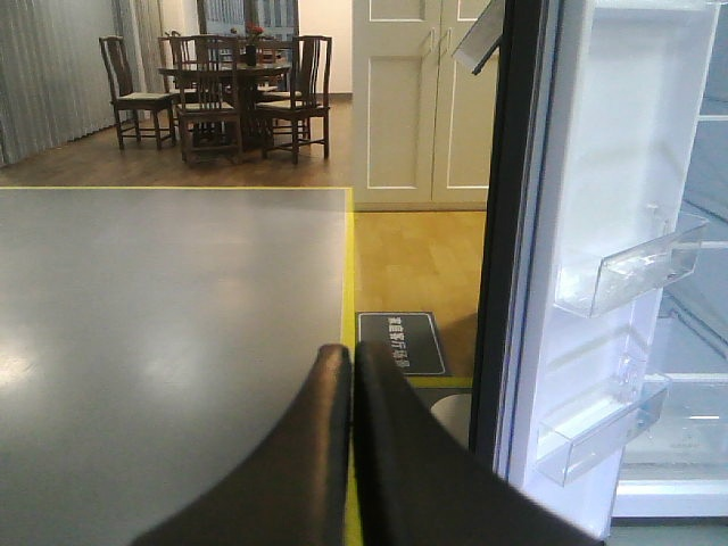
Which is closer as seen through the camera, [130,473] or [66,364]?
[130,473]

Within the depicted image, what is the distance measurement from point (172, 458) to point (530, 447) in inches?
39.61

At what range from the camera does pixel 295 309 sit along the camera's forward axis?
226.3 centimetres

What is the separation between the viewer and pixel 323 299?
7.707ft

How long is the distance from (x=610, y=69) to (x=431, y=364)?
132.0cm

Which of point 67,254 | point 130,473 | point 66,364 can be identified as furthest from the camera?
point 67,254

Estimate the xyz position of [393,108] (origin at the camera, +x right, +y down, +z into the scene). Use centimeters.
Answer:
(26.6, -87.5, 351.8)

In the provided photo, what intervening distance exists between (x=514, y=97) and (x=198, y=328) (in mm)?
1719

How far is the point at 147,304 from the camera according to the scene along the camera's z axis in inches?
92.19

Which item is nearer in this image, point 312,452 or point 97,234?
point 312,452

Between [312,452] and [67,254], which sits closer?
[312,452]

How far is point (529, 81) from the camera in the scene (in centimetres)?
66.8

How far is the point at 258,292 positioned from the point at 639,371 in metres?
1.699

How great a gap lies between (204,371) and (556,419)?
127.1 centimetres

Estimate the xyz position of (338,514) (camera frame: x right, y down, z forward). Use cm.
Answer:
(-0.1, 3.0, 6.3)

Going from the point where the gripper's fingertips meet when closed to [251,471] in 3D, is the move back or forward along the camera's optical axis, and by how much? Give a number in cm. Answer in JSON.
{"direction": "back", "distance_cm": 4.6}

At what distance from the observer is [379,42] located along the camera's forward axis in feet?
11.105

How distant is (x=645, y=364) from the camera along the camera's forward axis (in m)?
0.956

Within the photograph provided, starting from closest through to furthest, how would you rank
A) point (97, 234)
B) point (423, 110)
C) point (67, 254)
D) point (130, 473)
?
1. point (130, 473)
2. point (67, 254)
3. point (97, 234)
4. point (423, 110)

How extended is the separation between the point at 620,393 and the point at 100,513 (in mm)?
1157

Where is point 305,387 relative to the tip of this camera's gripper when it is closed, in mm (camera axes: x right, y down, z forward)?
(-8, -6, -22)

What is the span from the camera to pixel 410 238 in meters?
3.090

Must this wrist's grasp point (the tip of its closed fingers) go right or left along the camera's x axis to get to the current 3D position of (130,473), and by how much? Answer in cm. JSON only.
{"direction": "left", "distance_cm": 55.6}

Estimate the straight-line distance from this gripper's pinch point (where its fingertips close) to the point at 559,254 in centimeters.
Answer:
66.4

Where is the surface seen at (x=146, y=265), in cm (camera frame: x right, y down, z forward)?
(-99.3, 8.4, 274.5)

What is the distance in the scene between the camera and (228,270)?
2669mm

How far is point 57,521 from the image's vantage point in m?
1.292
